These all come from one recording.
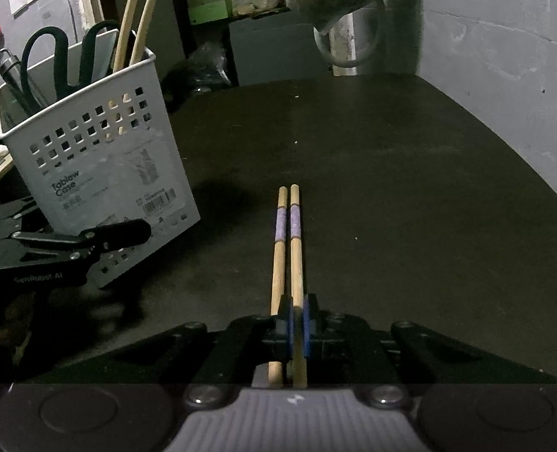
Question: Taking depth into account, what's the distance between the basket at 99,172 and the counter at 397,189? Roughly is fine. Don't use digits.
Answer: twenty-four centimetres

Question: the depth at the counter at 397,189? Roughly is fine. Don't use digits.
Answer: twenty-five centimetres

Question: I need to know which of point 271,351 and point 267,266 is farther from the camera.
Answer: point 267,266

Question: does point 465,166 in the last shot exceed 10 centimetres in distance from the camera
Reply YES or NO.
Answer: YES

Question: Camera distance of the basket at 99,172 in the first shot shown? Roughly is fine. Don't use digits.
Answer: nineteen centimetres

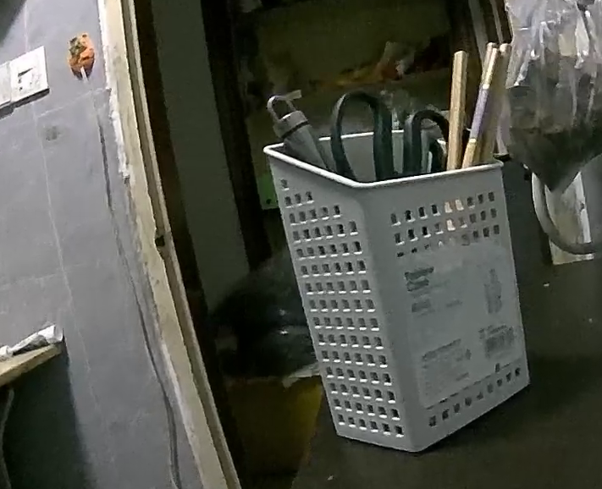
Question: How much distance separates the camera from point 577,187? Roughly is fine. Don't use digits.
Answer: ninety-seven centimetres

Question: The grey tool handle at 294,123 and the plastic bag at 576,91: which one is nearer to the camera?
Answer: the grey tool handle

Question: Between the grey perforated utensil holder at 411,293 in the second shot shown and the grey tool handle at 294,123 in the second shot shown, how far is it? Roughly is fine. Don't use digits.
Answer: twelve centimetres

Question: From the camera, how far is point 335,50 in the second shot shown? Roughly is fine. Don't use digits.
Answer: two hundred twenty-nine centimetres

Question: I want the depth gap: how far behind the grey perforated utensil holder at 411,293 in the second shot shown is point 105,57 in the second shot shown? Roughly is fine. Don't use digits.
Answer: seventy-eight centimetres

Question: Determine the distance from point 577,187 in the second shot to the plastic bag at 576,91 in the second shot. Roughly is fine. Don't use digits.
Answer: thirty-two centimetres

